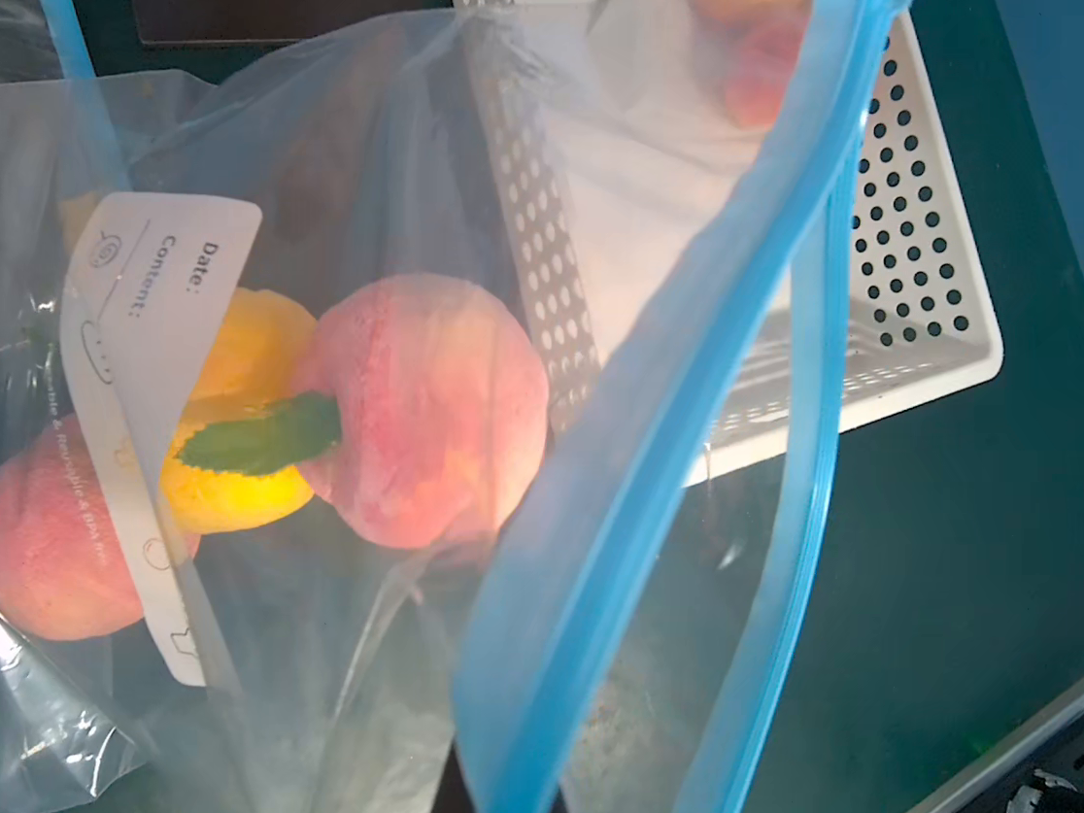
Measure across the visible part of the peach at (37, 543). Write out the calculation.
Actual size ~ 6.0 cm
Edge pixels: (9, 461), (71, 640)
Apparent size = sqrt((71 - 9)**2 + (640 - 461)**2) = 189 px
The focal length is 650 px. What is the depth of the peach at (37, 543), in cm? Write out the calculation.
Distance = focal length * actual size / apparent size = 650 * 6.0 / 189 = 20.6 cm
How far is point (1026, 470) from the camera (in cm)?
47.4
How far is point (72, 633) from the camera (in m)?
0.22
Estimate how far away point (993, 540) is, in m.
0.45
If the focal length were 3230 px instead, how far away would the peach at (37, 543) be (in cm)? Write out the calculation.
Distance = focal length * actual size / apparent size = 3230 * 6.0 / 189 = 102.5 cm
